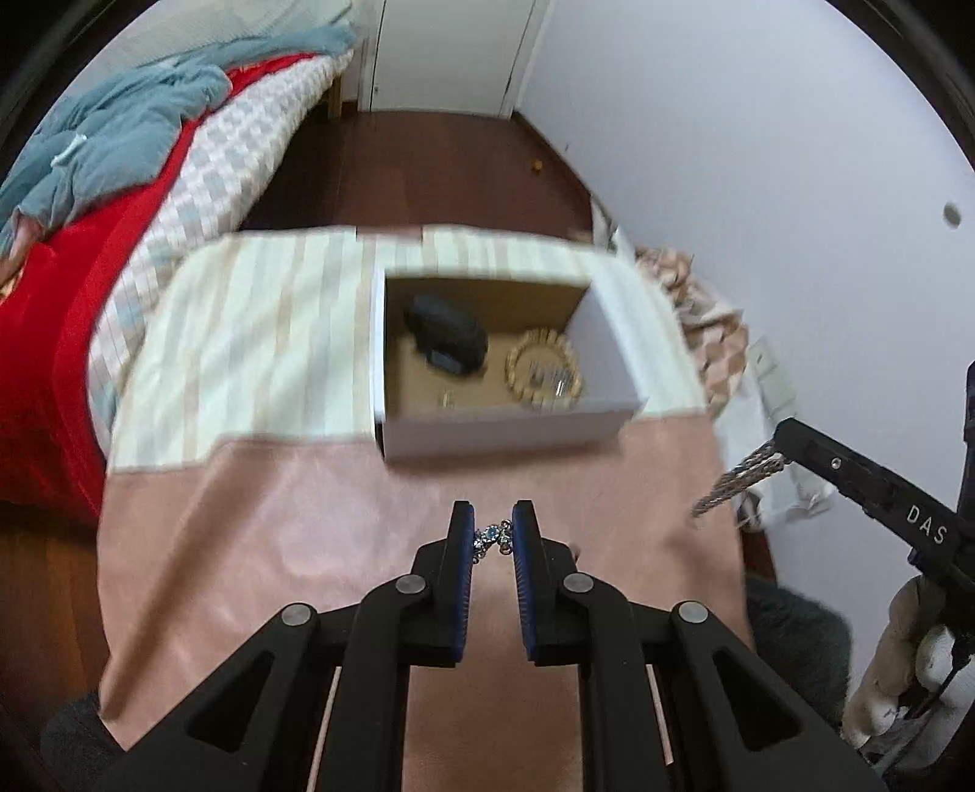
If an object at the centre and the pink cloth seen at x=275, y=537 were listed from right to left, would the pink cloth seen at x=275, y=537 be listed before or after the centre object? after
The pink cloth seen at x=275, y=537 lands on which side, right or left, if the image is flipped side-to-side? right
